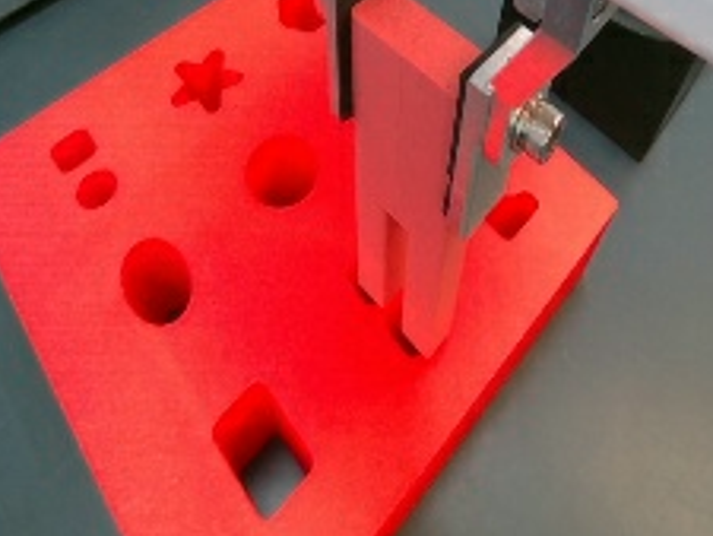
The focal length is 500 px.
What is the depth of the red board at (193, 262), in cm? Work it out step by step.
Real span ≈ 23.8 cm
Opposite edges: (19, 130), (445, 454)
Span in pixels = √((445 - 19)² + (454 - 130)²) = 535 px
Depth = focal length × real span / span in pixels = 500 × 23.8 / 535 = 22.2 cm
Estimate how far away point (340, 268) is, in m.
0.219
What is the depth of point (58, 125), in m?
0.250
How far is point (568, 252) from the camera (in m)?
0.227
